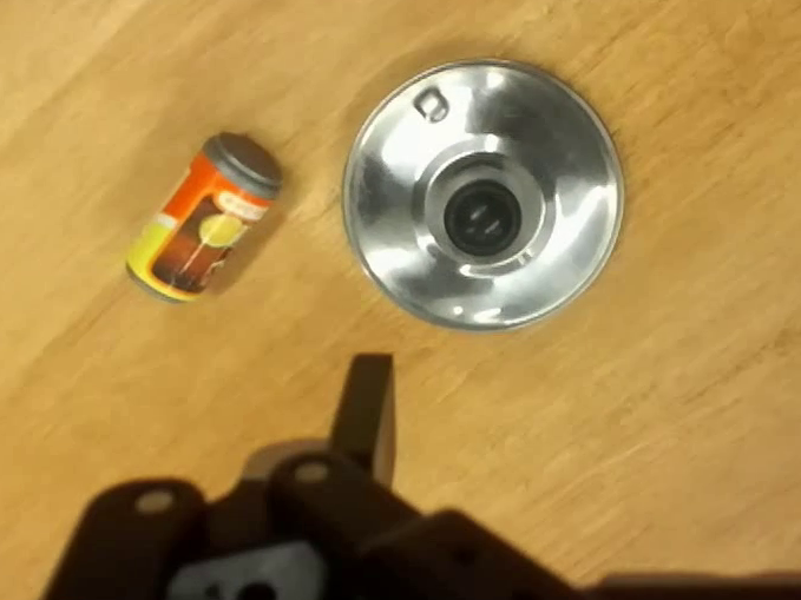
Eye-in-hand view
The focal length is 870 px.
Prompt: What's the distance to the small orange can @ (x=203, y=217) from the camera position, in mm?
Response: 274 mm

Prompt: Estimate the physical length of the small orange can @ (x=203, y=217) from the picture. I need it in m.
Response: 0.059 m

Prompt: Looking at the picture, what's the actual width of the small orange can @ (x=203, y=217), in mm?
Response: 25 mm

